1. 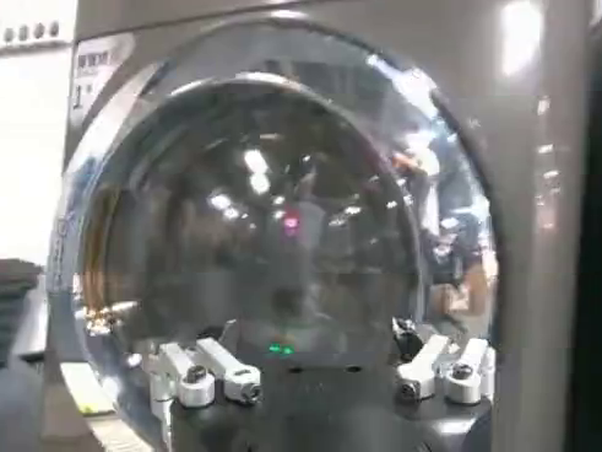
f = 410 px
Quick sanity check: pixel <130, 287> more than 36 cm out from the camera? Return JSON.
{"answer": true}

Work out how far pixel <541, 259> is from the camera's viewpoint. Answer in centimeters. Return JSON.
{"answer_cm": 36.3}

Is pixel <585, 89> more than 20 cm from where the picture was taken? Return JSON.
{"answer": true}

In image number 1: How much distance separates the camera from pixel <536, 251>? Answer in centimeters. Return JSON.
{"answer_cm": 36.4}

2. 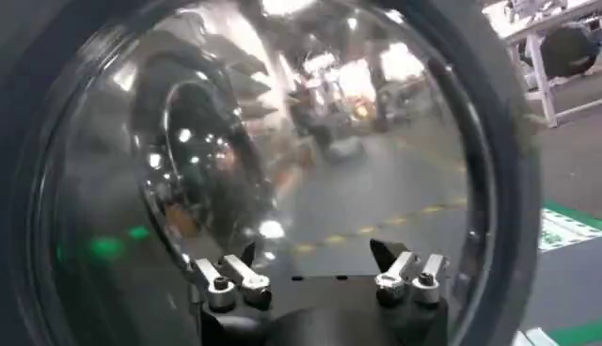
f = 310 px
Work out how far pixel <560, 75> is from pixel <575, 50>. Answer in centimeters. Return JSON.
{"answer_cm": 29.1}

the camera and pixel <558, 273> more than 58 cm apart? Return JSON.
{"answer": true}

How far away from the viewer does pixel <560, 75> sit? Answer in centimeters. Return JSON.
{"answer_cm": 372.5}

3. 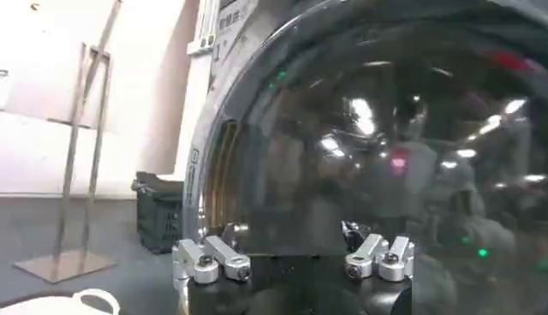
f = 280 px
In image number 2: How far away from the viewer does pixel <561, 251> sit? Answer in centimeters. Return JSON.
{"answer_cm": 94.2}

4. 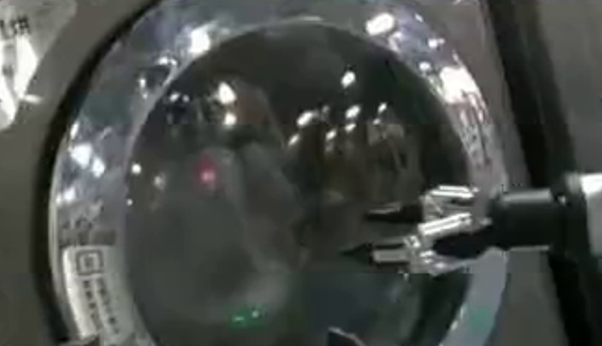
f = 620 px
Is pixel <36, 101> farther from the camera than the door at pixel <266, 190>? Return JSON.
{"answer": false}

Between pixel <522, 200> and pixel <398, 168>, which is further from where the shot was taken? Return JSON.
{"answer": "pixel <398, 168>"}

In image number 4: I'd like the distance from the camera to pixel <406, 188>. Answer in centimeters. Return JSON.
{"answer_cm": 75.8}

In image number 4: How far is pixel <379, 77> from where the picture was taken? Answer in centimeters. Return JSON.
{"answer_cm": 76.1}

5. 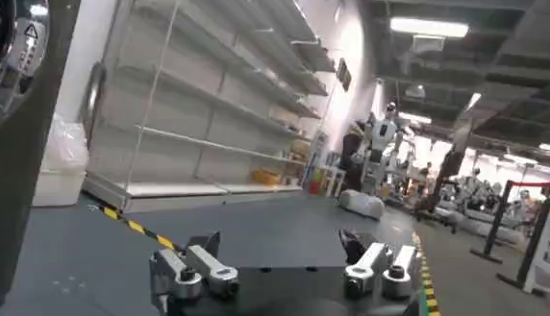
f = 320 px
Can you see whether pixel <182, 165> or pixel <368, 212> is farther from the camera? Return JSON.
{"answer": "pixel <368, 212>"}

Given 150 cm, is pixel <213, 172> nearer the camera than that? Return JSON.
{"answer": false}

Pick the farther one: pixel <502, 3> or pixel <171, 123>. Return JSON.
{"answer": "pixel <502, 3>"}

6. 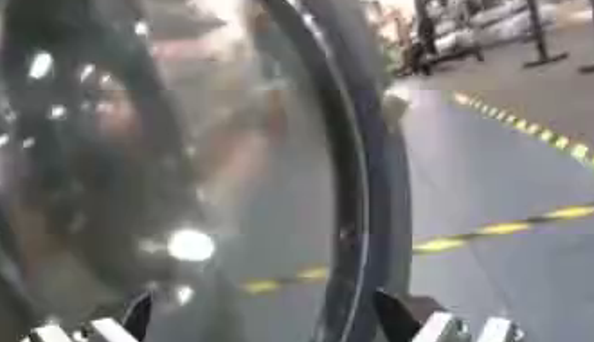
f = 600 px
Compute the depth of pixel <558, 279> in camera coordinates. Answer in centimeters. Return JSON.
{"answer_cm": 133.7}

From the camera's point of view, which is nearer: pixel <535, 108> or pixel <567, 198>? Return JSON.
{"answer": "pixel <567, 198>"}

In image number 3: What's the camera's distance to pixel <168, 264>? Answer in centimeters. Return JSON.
{"answer_cm": 157.2}

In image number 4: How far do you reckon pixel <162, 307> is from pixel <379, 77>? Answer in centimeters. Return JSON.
{"answer_cm": 37.1}

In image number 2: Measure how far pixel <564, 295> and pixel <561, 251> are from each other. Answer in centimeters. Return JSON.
{"answer_cm": 22.4}

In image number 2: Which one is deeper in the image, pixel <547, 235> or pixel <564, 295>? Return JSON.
{"answer": "pixel <547, 235>"}

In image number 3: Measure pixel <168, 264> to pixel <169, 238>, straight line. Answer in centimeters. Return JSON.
{"answer_cm": 19.2}

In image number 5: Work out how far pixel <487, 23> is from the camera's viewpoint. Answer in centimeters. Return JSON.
{"answer_cm": 452.9}

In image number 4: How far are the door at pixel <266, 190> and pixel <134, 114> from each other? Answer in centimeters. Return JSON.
{"answer_cm": 18.0}

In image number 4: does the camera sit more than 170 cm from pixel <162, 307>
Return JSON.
{"answer": false}

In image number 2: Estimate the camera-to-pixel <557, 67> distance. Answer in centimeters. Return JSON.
{"answer_cm": 373.3}

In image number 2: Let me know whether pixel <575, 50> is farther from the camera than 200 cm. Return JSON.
{"answer": true}

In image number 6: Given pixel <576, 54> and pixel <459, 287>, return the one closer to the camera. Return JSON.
{"answer": "pixel <459, 287>"}

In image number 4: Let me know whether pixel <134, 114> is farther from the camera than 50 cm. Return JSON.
{"answer": true}

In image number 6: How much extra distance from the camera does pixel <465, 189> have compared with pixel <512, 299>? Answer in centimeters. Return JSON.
{"answer_cm": 93.9}

